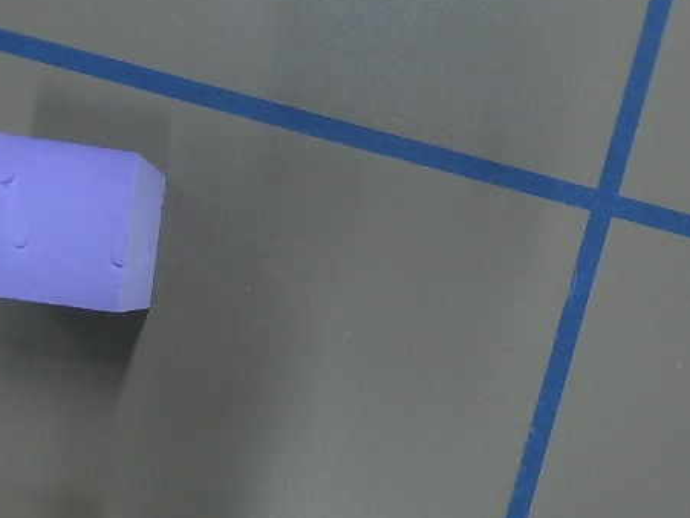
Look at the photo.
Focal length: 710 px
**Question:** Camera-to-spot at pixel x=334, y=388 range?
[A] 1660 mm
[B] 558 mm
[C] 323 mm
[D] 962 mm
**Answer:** C

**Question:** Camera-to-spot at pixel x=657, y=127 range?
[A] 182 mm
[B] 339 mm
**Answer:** B

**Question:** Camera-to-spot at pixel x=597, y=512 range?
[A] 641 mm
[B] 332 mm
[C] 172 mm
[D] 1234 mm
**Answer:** B

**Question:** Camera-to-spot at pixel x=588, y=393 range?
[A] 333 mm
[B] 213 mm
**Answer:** A

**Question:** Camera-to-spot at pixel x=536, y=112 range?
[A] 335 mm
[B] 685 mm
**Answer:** A

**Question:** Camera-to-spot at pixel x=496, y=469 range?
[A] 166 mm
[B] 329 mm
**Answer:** B

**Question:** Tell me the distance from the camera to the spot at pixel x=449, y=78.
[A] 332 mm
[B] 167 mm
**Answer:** A

